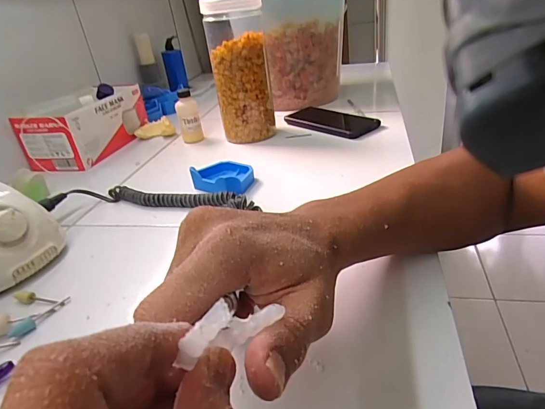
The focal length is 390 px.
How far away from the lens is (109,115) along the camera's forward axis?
2.171ft

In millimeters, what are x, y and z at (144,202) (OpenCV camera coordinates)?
(-155, -2, 479)

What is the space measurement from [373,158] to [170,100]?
19.31 inches

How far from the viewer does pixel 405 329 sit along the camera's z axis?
0.891 feet

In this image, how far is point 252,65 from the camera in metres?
0.586

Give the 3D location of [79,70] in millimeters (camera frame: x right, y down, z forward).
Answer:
(-368, -255, 763)

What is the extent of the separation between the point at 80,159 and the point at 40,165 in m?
0.076

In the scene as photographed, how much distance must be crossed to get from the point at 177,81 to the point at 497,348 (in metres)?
1.313

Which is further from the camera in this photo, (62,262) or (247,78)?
(247,78)

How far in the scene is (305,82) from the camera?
75.8 cm

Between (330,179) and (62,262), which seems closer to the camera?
(62,262)

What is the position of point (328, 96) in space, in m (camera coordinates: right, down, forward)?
(0.115, -0.221, 0.795)

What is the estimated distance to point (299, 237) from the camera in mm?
217

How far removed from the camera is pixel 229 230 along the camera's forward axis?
188 millimetres

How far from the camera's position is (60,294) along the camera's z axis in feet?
1.135

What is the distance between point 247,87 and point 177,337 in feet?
1.702

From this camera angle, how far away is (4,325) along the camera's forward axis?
311 mm

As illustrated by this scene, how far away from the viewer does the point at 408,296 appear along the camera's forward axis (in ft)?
0.981

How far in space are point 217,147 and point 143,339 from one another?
0.562m

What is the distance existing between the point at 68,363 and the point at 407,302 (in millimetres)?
257

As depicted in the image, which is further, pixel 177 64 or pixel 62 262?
pixel 177 64

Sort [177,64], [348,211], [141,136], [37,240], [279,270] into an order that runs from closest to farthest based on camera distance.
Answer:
[279,270]
[348,211]
[37,240]
[141,136]
[177,64]

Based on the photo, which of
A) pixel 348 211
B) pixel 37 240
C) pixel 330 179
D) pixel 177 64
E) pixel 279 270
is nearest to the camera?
pixel 279 270
